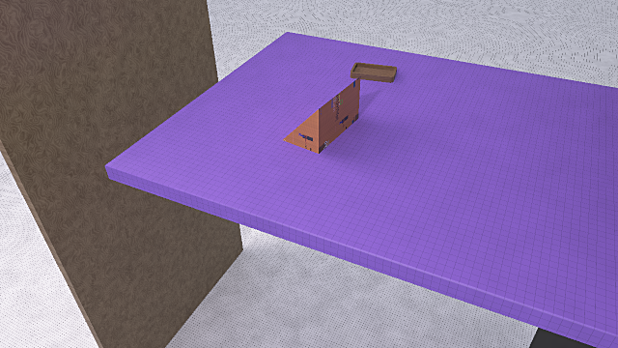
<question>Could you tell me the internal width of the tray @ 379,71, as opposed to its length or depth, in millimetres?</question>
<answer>43 millimeters</answer>
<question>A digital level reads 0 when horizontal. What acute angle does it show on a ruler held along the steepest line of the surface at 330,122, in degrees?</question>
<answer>90 degrees</answer>
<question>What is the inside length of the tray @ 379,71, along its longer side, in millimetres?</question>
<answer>81 millimeters</answer>
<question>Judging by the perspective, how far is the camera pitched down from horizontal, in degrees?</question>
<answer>38 degrees</answer>
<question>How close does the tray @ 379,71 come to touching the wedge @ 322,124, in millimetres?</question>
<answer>132 millimeters</answer>
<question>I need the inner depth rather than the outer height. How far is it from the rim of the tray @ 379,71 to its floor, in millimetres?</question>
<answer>8 millimeters</answer>
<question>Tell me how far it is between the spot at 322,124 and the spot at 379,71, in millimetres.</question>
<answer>311 millimeters</answer>
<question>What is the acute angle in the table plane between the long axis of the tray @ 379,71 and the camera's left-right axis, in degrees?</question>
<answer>17 degrees</answer>
